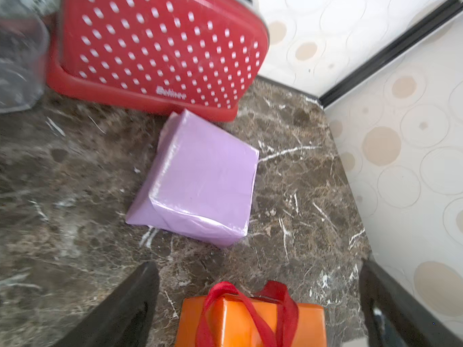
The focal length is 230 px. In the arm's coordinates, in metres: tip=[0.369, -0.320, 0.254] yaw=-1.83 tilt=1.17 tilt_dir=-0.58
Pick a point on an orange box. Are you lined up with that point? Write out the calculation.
Orange box: pixel (232, 325)
Going straight down, the gripper lands at: (128, 295)
Error right in the picture ≈ 0.069 m
Error up in the picture ≈ -0.023 m
Picture right, in the arm's axes = (cos(yaw), sin(yaw)) = (cos(-1.83), sin(-1.83)) = (-0.256, -0.967)
Picture up, in the arm's axes = (-sin(yaw), cos(yaw)) = (0.967, -0.256)
Move = error right × picture right + error up × picture up = 0.069 × (-0.256, -0.967) + (-0.023) × (0.967, -0.256) = (-0.040, -0.061) m
New position = tip + move = (0.369, -0.320) + (-0.040, -0.061) = (0.329, -0.381) m
Distance to move = √((-0.040)² + (-0.061)²) = 0.073 m
Lined up (within 0.02 m)? 0.073 ≥ 0.02, so no
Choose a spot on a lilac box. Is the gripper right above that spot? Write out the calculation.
Lilac box: pixel (193, 197)
Going straight down, the gripper lands at: (128, 295)
Error right in the picture ≈ 0.029 m
Error up in the picture ≈ 0.091 m
Picture right, in the arm's axes = (cos(yaw), sin(yaw)) = (cos(-1.83), sin(-1.83)) = (-0.256, -0.967)
Picture up, in the arm's axes = (-sin(yaw), cos(yaw)) = (0.967, -0.256)
Move = error right × picture right + error up × picture up = 0.029 × (-0.256, -0.967) + 0.091 × (0.967, -0.256) = (0.081, -0.051) m
New position = tip + move = (0.369, -0.320) + (0.081, -0.051) = (0.450, -0.371) m
Distance to move = √(0.081² + (-0.051)²) = 0.096 m
Lined up (within 0.02 m)? 0.096 ≥ 0.02, so no
